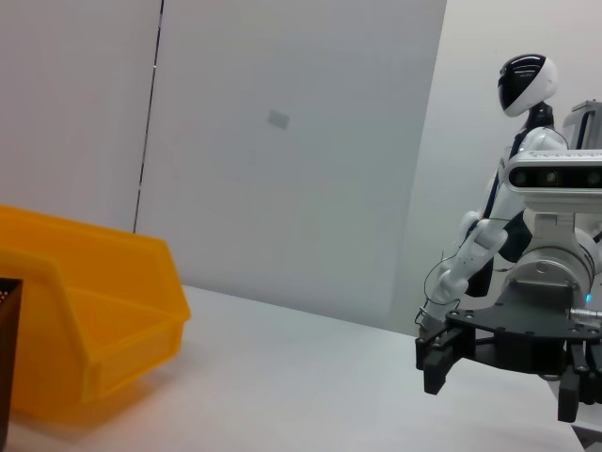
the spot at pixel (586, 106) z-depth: 183.1 cm.
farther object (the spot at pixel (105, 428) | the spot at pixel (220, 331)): The spot at pixel (220, 331).
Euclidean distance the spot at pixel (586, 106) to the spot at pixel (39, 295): 186.2 cm.
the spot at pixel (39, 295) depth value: 38.5 cm.
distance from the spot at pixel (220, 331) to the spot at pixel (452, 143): 199.1 cm.
